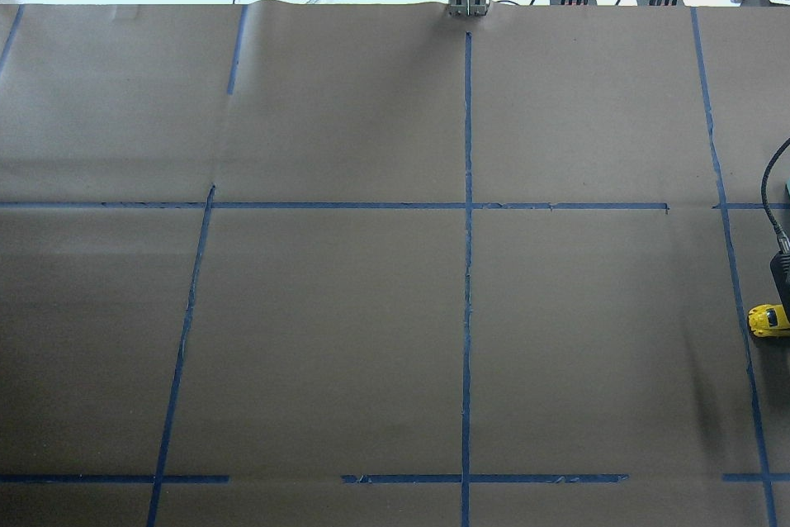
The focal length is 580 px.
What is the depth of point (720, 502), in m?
0.751
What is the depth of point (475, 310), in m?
0.837
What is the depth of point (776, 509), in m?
0.747
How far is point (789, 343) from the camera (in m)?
0.825
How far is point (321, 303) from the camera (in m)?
0.839
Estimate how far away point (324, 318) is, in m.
0.831
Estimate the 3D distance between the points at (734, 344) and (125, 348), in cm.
86.6
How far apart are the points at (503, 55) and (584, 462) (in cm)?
67.9
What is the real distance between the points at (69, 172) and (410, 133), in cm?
53.7
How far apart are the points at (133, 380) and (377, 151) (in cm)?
48.4
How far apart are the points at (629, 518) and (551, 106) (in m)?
0.641
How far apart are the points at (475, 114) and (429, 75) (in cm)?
11.1
